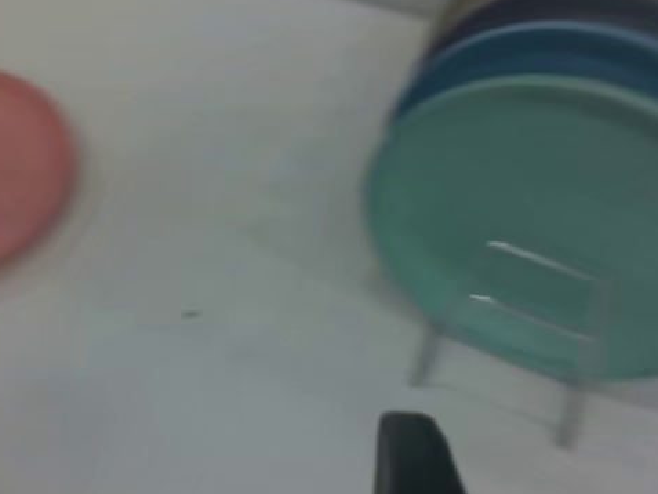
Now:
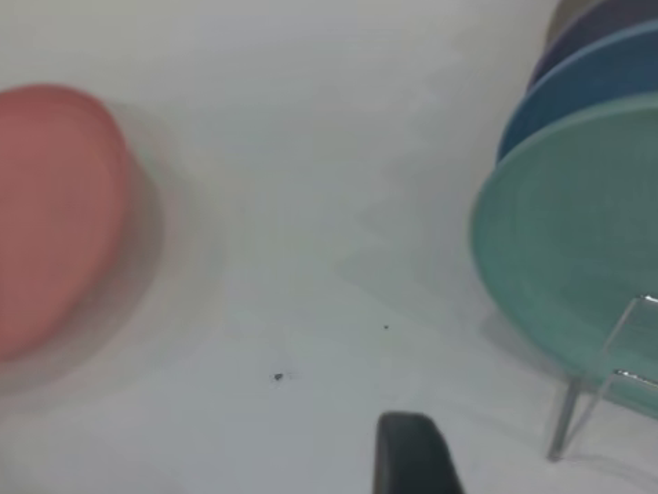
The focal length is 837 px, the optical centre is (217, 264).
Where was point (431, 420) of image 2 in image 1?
[318, 355]
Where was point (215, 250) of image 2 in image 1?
[133, 211]
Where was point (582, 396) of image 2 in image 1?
[443, 339]
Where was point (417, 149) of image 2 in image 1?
[311, 138]
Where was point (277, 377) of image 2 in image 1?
[183, 315]
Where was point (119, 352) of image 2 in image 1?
[41, 294]
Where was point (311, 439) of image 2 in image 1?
[216, 370]
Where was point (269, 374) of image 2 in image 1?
[181, 316]
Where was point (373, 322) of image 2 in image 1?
[272, 276]
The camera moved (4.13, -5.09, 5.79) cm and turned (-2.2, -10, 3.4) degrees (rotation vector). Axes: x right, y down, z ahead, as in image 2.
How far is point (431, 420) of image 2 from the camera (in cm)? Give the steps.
Same point in image 1: (318, 355)
Lens distortion: small
Without the rotation = (318, 355) rotated by (2.2, 10, -3.4) degrees = (475, 315)
Parallax in y = 315 - 420 = -105 px
Pixels from centre = 315 - 264 = 51 px
Depth = (focal length * move down - pixels from centre * move ahead) / parallax = (837 * (-5.09) - 51 * 5.79) / (-105) = (-4260.33 - 295.29) / (-105) = -4555.62 / (-105) = 43.4 cm
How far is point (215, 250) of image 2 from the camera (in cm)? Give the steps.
Same point in image 1: (133, 211)
Lens distortion: small
Without the rotation = (133, 211) rotated by (2.2, 10, -3.4) degrees = (275, 179)
Parallax in y = 179 - 250 = -71 px
Pixels from centre = 179 - 264 = -85 px
Depth = (focal length * move down - pixels from centre * move ahead) / parallax = (837 * (-5.09) - (-85) * 5.79) / (-71) = (-4260.33 - (-492.15)) / (-71) = -3768.18 / (-71) = 53.1 cm
